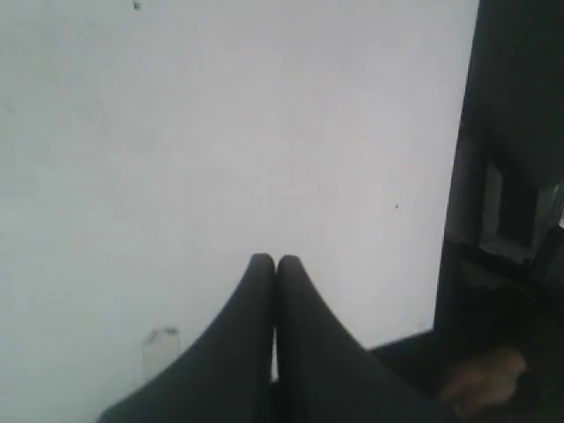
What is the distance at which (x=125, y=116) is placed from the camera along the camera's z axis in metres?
0.21

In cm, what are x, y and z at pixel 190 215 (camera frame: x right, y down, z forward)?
(-4.7, 1.2, 22.9)

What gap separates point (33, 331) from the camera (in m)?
0.21

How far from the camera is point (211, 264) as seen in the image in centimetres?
23.9

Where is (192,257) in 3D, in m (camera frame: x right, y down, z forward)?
(-0.047, 0.035, 0.234)

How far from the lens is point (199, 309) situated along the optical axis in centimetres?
24.1

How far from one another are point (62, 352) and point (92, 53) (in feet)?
0.47

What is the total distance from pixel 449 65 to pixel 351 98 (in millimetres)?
79

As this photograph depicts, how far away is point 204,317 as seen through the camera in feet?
0.80

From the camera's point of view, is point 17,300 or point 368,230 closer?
point 17,300

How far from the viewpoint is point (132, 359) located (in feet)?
0.76

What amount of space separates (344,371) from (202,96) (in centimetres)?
17.6

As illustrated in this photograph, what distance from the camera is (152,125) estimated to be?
0.21 meters

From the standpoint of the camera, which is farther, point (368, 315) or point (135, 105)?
point (368, 315)

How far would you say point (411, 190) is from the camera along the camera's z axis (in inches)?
11.48

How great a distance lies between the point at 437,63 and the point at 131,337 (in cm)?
24.4
